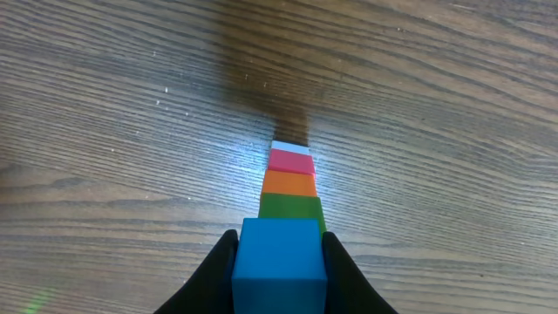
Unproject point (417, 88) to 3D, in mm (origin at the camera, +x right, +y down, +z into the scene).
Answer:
(90, -46, 183)

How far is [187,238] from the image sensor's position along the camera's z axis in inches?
9.02

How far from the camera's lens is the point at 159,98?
0.625 feet

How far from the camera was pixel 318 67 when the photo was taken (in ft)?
0.593

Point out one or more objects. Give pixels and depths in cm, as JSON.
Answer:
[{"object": "wooden table", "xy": [104, 131], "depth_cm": 19.9}, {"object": "blue cube", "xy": [279, 256], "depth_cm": 7.8}]

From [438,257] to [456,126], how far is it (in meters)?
0.108

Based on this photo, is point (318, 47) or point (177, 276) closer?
point (318, 47)

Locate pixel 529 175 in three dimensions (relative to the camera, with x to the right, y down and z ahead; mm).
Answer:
(180, 11, 202)

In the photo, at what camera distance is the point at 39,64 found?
0.185m

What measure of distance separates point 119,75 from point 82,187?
94mm

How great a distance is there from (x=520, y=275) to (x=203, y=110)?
28.3cm

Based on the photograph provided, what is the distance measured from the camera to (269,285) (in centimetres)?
7.2

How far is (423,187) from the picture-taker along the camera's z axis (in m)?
0.207

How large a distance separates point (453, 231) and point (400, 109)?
0.109 m

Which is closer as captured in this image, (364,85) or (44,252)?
(364,85)

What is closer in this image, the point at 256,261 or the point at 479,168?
the point at 256,261

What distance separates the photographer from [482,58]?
17.6cm

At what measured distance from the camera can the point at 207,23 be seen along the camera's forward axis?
0.570ft
